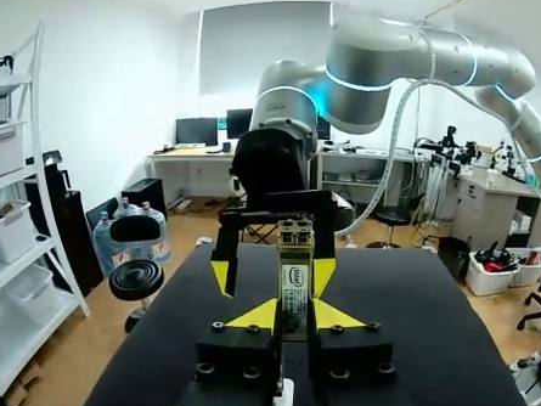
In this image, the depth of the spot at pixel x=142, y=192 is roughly 2.25 metres.
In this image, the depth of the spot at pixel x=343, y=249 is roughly 0.66 metres.
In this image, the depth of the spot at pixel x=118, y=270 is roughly 1.20 metres.
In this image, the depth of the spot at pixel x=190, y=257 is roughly 0.65 metres.
